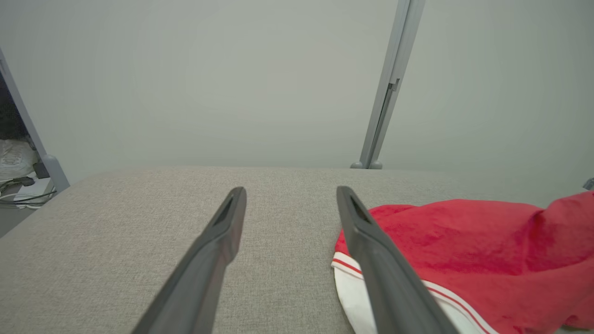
(1) Which is farther out, point (480, 233) or point (188, 121)? Tell me briefly.
Solution: Seen from the camera, of point (480, 233) and point (188, 121) the further one is point (188, 121).
(2) Give me the depth of point (125, 203). Tell me briefly.
Solution: Seen from the camera, point (125, 203) lies at a depth of 30.3 centimetres.
(3) Any idea how far point (477, 93) is from point (420, 127)? Tell me briefly.
Solution: A straight line from point (477, 93) to point (420, 127) would be 18.9 centimetres long.
(4) camera to point (497, 317) distance pls
Tell me briefly.
Solution: The camera is separated from point (497, 317) by 17.8 centimetres.
